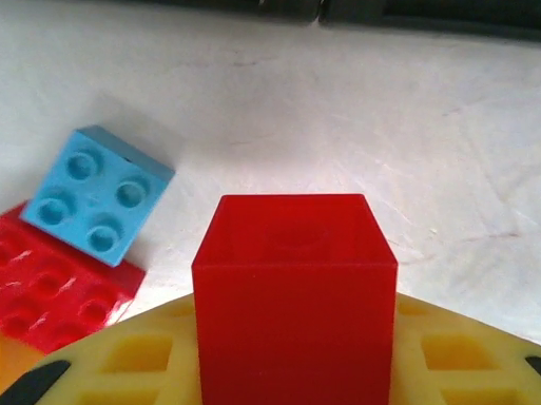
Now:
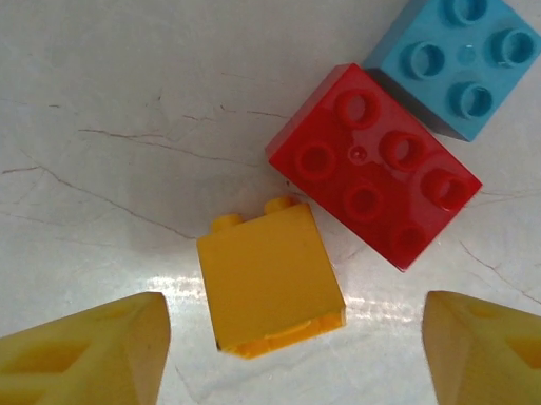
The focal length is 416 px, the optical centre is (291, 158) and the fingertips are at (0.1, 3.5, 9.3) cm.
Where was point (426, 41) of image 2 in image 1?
[58, 194]
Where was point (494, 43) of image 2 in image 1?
[115, 191]
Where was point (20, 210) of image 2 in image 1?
out of view
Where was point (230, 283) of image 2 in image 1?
out of view
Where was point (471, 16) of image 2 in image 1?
[94, 171]
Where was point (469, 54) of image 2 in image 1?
[97, 200]
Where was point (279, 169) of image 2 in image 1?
out of view
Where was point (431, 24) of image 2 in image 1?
[61, 181]
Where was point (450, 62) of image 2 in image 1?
[82, 207]
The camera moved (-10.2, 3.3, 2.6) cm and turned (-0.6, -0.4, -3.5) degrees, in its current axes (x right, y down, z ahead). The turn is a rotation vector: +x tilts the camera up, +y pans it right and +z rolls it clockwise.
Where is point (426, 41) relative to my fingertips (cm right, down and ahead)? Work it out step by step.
In image 1: (58, 194)
Lens distortion: small
With the camera's turn undone = (58, 194) rotated by (0.6, 0.4, 3.5) degrees = (60, 175)
Disparity in x = 60 - 426 = -366 px
Pixels from centre = 60 - 291 = -231 px
Depth = (focal length * move right - pixels from centre * move ahead) / disparity = (416 * (-10.2) - (-231) * 2.6) / (-366) = (-4243.2 - (-600.6)) / (-366) = -3642.6 / (-366) = 10.0 cm
Right of the camera = (x - centre x) * depth / focal length = (426 - 291) * 10.0 / 416 = 3.2 cm
Down from the camera = (y - centre y) * depth / focal length = (41 - 158) * 10.0 / 416 = -2.8 cm
From the fingertips = (right, down, depth) - fingertips = (3.2, -2.8, 10.0) - (0.1, 3.5, 9.3) = (3.1, -6.3, 0.7) cm
Between the fingers? no
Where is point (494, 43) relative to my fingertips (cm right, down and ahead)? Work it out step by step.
In image 1: (115, 191)
Lens distortion: small
With the camera's turn undone = (115, 191) rotated by (0.6, 0.4, 3.5) degrees = (117, 176)
Disparity in x = 117 - 494 = -377 px
Pixels from centre = 117 - 291 = -174 px
Depth = (focal length * move right - pixels from centre * move ahead) / disparity = (416 * (-10.2) - (-174) * 2.6) / (-377) = (-4243.2 - (-452.4)) / (-377) = -3790.8 / (-377) = 10.1 cm
Right of the camera = (x - centre x) * depth / focal length = (494 - 291) * 10.1 / 416 = 4.9 cm
Down from the camera = (y - centre y) * depth / focal length = (43 - 158) * 10.1 / 416 = -2.8 cm
From the fingertips = (right, down, depth) - fingertips = (4.9, -2.8, 10.1) - (0.1, 3.5, 9.3) = (4.8, -6.3, 0.8) cm
Between the fingers? no
